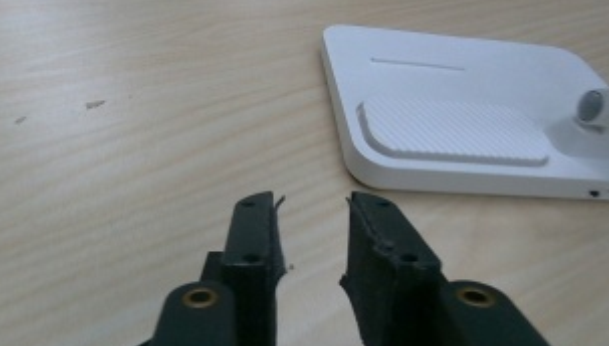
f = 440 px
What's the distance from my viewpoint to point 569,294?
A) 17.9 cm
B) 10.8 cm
A
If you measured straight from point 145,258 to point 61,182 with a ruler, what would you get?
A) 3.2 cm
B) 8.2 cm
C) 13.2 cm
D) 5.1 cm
D
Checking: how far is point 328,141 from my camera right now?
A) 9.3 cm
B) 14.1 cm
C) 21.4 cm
C
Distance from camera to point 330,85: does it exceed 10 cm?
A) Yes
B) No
A
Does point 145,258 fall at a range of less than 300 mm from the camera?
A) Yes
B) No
A
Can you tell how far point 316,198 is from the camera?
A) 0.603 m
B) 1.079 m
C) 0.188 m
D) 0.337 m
C
